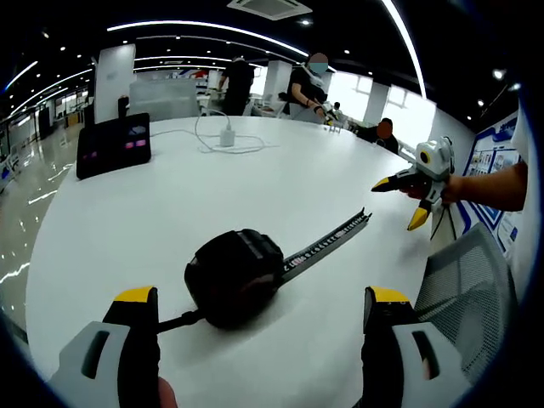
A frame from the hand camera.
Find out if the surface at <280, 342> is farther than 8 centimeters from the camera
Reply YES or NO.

YES

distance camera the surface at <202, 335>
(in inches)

It's about 5.1 inches away.

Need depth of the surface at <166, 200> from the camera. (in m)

Depth: 0.280 meters.

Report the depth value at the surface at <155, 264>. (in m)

0.180 meters from the camera.

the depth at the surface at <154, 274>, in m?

Maybe 0.169 meters.

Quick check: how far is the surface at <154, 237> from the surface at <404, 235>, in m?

That's roughly 0.479 meters.

